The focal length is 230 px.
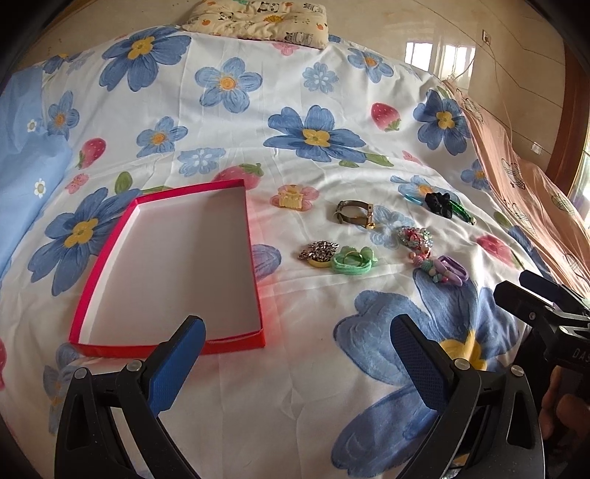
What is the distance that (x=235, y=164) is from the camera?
0.457 metres

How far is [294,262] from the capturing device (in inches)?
10.36

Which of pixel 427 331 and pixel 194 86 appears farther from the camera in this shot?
pixel 194 86

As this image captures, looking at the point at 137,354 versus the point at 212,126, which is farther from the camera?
the point at 212,126

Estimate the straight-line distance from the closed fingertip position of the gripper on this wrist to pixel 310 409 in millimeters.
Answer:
77

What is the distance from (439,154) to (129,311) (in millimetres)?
920

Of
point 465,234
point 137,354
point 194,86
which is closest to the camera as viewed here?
point 137,354

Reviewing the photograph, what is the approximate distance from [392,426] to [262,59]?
763 mm

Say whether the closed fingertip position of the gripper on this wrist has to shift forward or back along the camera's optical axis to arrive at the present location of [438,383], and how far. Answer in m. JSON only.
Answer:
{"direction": "back", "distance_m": 0.071}

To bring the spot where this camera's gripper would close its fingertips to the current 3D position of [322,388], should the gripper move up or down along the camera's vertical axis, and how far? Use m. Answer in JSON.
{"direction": "down", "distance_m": 0.064}

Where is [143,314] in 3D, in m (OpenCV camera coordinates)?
(-0.167, 0.067, 0.197)

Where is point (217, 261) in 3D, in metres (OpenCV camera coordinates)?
(-0.096, 0.011, 0.257)

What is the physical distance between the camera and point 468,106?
2.157 feet

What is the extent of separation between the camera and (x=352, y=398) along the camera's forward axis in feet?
0.465

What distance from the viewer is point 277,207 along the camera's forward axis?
1.161ft

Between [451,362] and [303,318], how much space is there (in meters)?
0.149

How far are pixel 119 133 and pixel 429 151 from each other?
98.9 cm

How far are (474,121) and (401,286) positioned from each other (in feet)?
2.952

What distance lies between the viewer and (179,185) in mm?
415

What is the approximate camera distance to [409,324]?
94mm

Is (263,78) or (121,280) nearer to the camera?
(121,280)

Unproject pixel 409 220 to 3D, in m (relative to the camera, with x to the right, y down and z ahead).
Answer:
(0.188, -0.054, 0.355)

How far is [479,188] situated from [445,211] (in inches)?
17.01

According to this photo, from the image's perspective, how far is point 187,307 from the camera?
0.210 m

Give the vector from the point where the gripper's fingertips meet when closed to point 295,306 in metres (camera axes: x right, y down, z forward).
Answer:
(-0.003, 0.017, 0.082)

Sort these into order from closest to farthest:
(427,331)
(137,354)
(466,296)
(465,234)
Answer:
1. (137,354)
2. (427,331)
3. (466,296)
4. (465,234)

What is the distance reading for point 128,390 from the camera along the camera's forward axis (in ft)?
0.157
